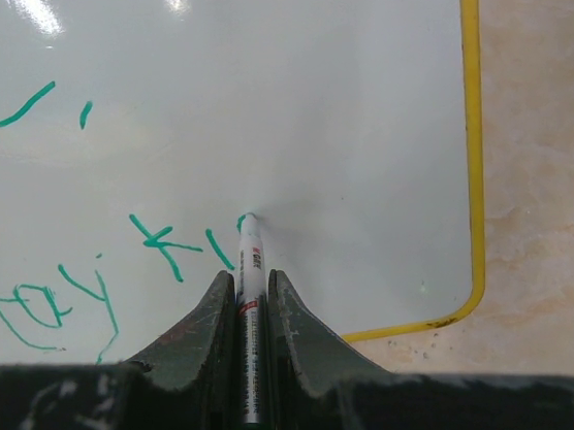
From the lens, the spot at <435, 167> is about 207 mm away.
From the lens, the spot at <274, 50> is about 178 mm away.
From the lens, the spot at <123, 222> is about 215 mm away.
From the lens, the spot at <43, 231> is about 216 mm away.
From the lens, the spot at <202, 422> is about 62 mm away.
From the lens, the spot at <279, 401> is about 89 mm away.
The range from the camera to the spot at <252, 354> is 104 mm.
